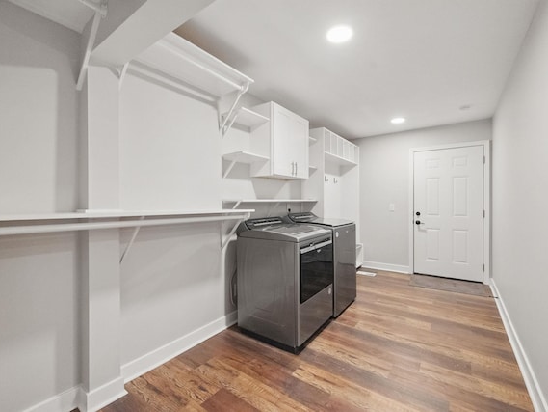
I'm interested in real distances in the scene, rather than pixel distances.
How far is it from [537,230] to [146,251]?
8.16 feet

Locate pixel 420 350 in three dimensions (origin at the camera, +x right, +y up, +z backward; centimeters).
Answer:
(119, -117, -208)

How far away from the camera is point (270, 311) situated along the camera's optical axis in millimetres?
2210

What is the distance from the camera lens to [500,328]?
94.8 inches

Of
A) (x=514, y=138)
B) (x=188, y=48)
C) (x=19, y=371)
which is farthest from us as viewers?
(x=514, y=138)

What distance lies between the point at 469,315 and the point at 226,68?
336 centimetres

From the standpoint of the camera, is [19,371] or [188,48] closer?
[19,371]

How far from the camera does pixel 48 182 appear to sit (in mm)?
1443

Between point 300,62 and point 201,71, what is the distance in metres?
0.84

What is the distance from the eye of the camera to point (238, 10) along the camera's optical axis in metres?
1.61

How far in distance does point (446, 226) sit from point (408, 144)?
4.76 ft

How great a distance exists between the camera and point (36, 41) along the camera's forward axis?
140cm

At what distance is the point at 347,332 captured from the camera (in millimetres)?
2398

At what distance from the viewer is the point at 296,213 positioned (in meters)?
3.26

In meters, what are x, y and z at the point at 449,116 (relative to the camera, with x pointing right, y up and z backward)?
(2.47, 1.26, -3.60)

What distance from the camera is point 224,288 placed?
2478mm

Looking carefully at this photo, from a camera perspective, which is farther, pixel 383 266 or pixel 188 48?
pixel 383 266

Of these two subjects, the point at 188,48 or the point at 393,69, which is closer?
the point at 188,48

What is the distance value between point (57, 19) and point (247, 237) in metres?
1.88

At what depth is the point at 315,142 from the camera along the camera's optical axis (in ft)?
12.0

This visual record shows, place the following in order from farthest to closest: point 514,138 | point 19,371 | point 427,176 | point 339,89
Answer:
point 427,176 > point 339,89 > point 514,138 > point 19,371

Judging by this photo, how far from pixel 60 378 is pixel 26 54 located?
69.2 inches

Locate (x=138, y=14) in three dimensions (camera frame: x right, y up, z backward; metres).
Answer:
(-0.59, 0.83, -1.14)
